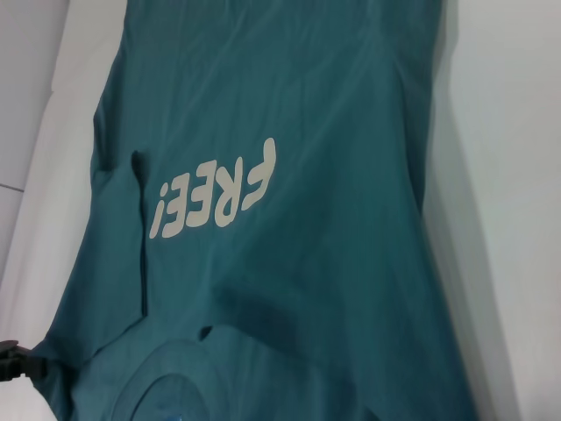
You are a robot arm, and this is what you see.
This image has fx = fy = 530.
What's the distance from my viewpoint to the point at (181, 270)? approx. 41.1 cm
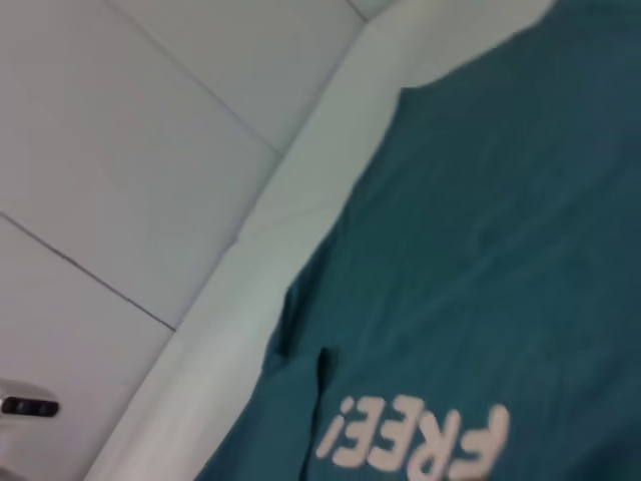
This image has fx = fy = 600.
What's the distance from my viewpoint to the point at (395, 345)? approx. 47.8 cm
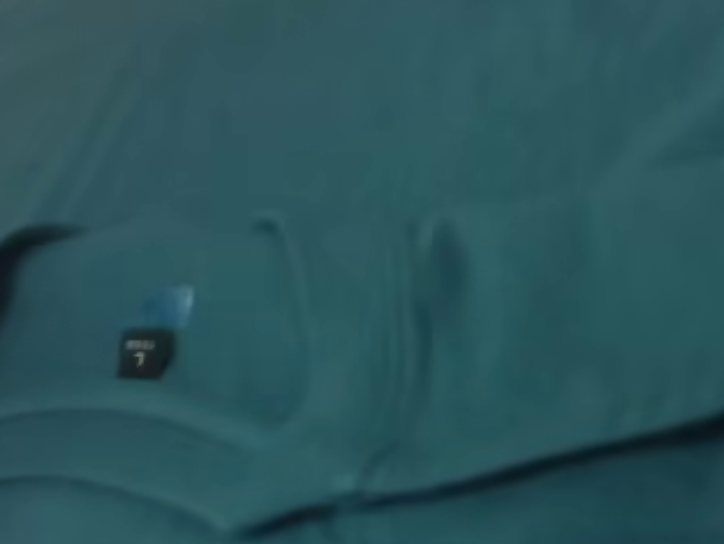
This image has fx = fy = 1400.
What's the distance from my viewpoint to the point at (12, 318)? approx. 43.5 cm
